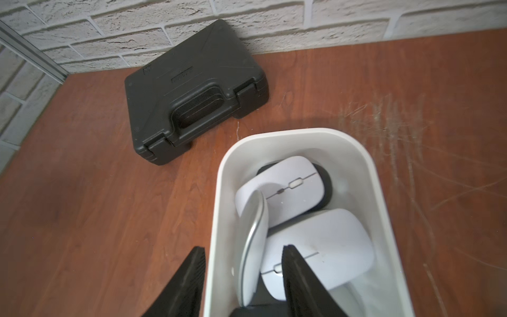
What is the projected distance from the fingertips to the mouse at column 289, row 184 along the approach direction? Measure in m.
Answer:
about 0.100m
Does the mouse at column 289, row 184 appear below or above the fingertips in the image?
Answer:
above
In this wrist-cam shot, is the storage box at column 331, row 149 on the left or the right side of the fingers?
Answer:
right
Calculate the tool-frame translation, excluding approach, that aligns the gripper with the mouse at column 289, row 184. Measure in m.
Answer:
0.048m to the right / 0.026m down
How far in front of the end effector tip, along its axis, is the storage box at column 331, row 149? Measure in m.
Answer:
about 0.132m
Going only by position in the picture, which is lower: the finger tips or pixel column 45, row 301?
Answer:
pixel column 45, row 301
